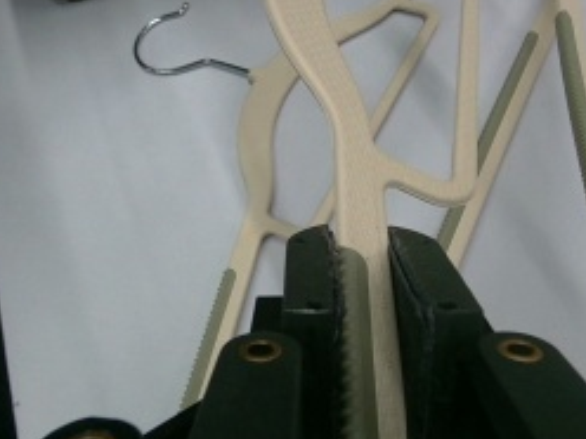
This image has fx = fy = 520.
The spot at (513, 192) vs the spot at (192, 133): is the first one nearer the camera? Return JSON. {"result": true}
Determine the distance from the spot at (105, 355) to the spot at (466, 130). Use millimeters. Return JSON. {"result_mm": 182}
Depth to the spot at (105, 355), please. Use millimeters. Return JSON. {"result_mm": 207}
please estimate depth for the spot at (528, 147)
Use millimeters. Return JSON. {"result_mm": 227}
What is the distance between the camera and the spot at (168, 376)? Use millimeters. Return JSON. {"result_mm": 198}
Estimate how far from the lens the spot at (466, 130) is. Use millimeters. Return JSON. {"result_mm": 230}
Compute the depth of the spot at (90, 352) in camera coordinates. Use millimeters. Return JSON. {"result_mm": 208}
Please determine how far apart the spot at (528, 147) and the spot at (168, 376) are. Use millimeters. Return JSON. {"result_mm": 182}
